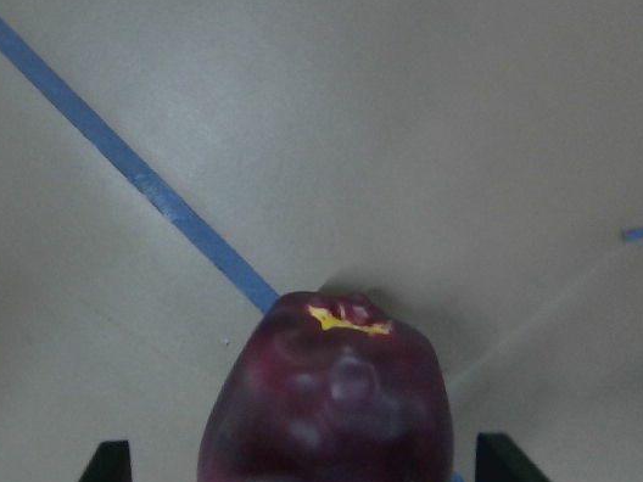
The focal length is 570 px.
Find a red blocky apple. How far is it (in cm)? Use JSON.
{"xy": [326, 443], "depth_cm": 14.8}
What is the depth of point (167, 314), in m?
0.224
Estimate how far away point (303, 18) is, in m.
0.191
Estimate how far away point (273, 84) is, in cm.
19.8
